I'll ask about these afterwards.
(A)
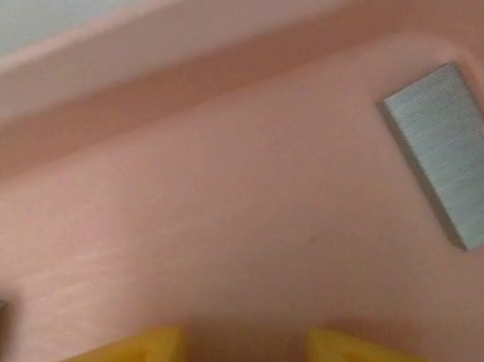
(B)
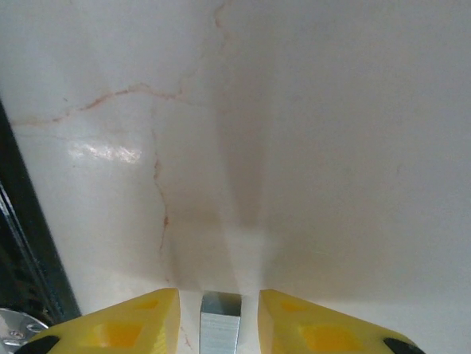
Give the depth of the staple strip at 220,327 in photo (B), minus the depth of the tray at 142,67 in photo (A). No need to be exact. 4 centimetres
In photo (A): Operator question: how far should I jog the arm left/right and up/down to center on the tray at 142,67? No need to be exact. left 1 centimetre, up 5 centimetres
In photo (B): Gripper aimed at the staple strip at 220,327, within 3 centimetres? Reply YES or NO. YES
